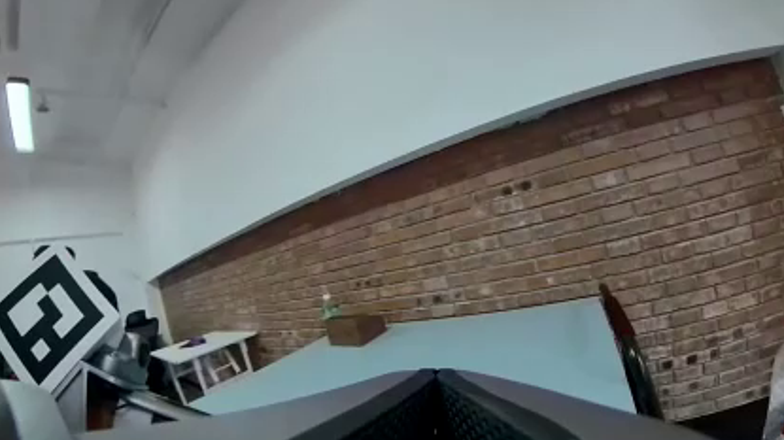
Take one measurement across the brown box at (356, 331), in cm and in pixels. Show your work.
True size: about 22.7 cm
Endpoints: (327, 331), (384, 331)
Size in pixels = 384 - 327 = 57 px
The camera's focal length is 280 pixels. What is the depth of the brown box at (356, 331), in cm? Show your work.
Depth = focal length * true size / size in pixels = 280 * 22.7 / 57 = 111.5 cm
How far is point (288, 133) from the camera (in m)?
1.267
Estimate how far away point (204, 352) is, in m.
1.408
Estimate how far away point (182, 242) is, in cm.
200.1
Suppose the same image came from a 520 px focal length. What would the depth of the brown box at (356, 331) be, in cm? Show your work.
Depth = focal length * true size / size in pixels = 520 * 22.7 / 57 = 207.1 cm
